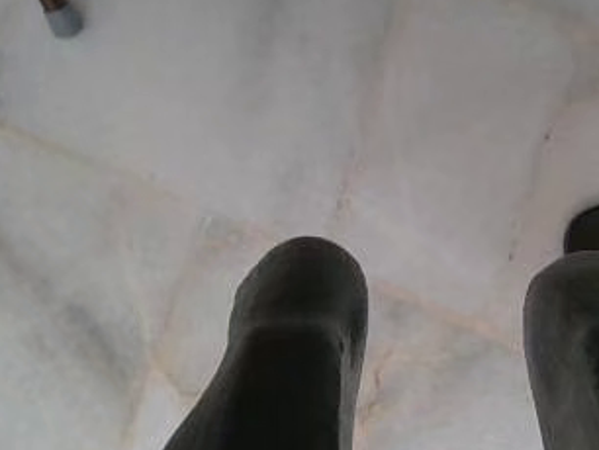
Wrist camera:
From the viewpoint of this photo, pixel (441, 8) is 61.6 cm away.
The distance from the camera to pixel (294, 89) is 64.7 cm.
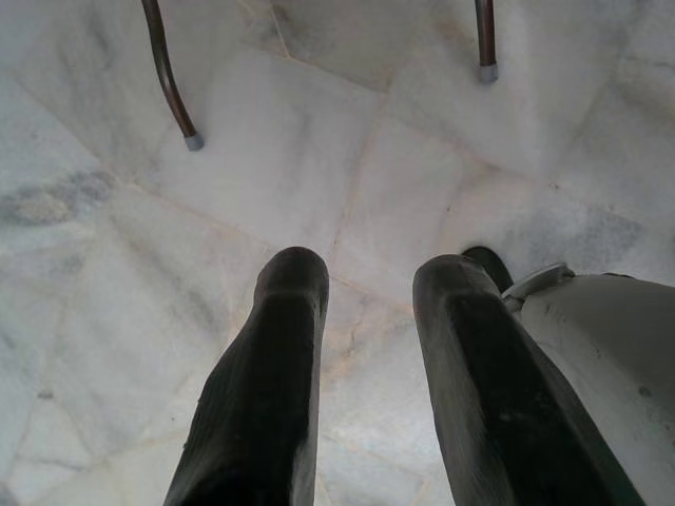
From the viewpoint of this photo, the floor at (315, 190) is 65.0 cm away.
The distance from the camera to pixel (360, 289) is 64.2 cm.
